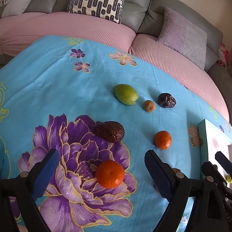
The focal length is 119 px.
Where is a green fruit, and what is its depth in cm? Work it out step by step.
Position in the image: (125, 94)
Edges: (117, 84), (135, 102)
Size in pixels = √((135 - 117)² + (102 - 84)²) = 25 px
Physical size ≈ 5.0 cm
Distance from the camera = focal length × physical size / size in pixels = 119 × 5.0 / 25 = 23.8 cm
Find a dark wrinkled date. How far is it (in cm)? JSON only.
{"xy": [166, 100], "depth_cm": 23.7}
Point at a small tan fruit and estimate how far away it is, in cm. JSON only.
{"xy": [149, 106], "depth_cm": 22.8}
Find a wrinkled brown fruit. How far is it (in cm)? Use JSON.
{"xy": [109, 131], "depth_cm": 16.5}
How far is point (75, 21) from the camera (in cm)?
46.3
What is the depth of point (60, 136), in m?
0.17
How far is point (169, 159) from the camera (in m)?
0.19
